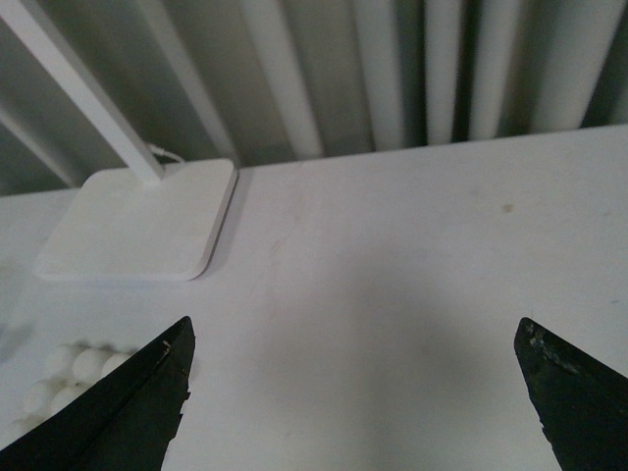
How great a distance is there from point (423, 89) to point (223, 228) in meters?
0.272

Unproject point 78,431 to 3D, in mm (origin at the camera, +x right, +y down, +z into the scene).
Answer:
(-38, 31, 62)

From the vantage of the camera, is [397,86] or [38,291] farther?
[38,291]

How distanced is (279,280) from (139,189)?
24.0 centimetres

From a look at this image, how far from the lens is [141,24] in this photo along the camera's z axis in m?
0.393

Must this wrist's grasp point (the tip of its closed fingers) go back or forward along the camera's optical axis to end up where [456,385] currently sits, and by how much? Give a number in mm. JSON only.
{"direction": "forward", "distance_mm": 176}

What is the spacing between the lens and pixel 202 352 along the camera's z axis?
347 millimetres

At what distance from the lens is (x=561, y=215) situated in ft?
1.133

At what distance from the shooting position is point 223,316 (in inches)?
14.42

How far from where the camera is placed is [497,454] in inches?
9.59

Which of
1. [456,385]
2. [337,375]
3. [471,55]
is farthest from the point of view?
[471,55]

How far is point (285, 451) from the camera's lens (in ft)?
0.907

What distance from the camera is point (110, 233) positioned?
1.493 ft

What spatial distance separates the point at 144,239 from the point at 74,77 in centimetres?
17.1

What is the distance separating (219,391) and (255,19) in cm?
34.4

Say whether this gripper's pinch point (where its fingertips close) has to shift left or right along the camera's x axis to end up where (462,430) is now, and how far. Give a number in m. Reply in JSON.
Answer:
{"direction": "right", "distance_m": 0.090}

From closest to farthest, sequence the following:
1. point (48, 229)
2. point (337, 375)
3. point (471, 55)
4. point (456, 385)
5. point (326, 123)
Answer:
point (456, 385) < point (337, 375) < point (471, 55) < point (326, 123) < point (48, 229)

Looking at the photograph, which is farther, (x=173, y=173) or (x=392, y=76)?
(x=173, y=173)

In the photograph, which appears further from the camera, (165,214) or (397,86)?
(165,214)

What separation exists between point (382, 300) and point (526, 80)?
0.286 m

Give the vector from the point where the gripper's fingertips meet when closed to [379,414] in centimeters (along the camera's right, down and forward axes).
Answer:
(3.8, 10.2, 17.7)

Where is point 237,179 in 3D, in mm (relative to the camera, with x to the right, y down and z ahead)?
(-96, -77, 492)

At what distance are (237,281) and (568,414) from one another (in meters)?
0.335

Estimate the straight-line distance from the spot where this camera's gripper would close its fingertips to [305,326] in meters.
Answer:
0.244

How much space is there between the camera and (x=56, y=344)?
1.295ft

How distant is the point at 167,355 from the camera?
0.270ft

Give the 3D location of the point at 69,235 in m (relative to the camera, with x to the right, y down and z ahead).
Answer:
(-0.300, -0.005, 0.473)
